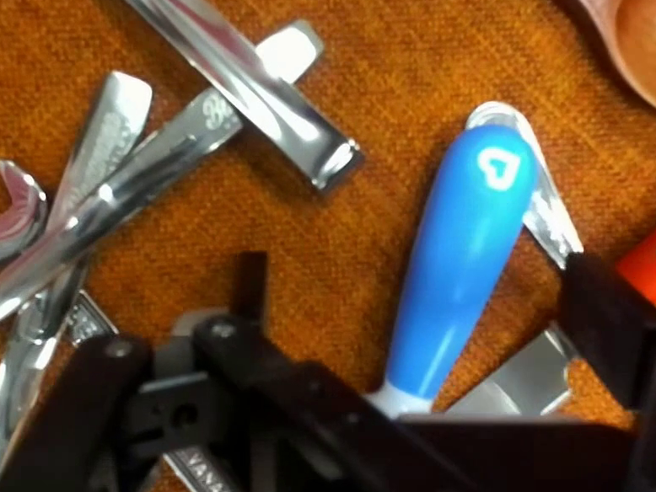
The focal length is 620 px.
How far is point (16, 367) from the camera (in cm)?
15.9
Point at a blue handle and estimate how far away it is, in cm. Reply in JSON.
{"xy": [486, 179], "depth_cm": 16.1}
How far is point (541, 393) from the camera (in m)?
0.181
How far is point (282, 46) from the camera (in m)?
0.164
